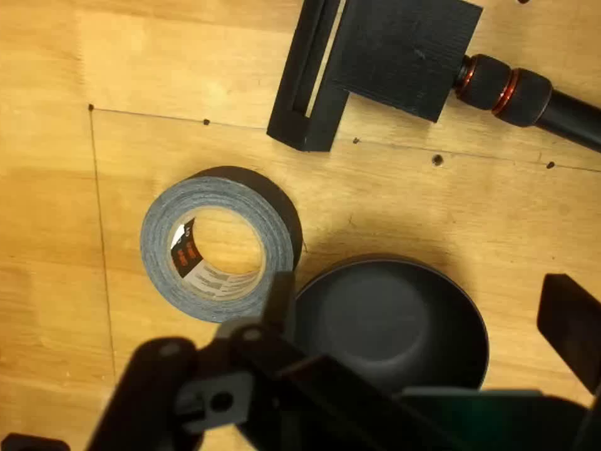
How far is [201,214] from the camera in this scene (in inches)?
16.60

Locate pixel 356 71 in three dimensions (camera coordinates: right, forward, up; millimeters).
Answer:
(37, 300, 101)

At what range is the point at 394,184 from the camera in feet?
1.263

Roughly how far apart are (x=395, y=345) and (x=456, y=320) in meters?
0.067

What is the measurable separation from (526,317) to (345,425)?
0.381 meters

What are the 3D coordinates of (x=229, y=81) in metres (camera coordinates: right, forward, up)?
(-0.058, 0.382, 0.118)

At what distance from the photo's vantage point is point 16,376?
52.1 centimetres

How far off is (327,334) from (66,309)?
26.8cm

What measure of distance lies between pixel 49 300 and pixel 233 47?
31.4cm

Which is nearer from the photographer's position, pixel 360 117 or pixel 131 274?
pixel 360 117

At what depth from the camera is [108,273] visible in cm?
46.0

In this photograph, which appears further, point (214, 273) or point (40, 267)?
point (40, 267)

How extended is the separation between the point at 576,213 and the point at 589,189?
22 millimetres

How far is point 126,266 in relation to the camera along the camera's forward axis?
1.490 ft

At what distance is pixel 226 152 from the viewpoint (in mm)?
401

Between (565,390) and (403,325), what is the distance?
169 mm

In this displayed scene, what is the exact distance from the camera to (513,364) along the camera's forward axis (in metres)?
0.418

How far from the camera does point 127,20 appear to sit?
38.0 cm

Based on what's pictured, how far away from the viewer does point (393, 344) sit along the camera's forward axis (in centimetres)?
42.4

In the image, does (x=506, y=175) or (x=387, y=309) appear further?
(x=387, y=309)

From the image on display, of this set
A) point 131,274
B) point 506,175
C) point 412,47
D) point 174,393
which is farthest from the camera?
point 131,274

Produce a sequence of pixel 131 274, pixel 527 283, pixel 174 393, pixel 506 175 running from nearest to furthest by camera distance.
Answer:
1. pixel 174 393
2. pixel 506 175
3. pixel 527 283
4. pixel 131 274

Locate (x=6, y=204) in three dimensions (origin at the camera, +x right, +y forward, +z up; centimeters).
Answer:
(-27.5, 45.3, 2.0)
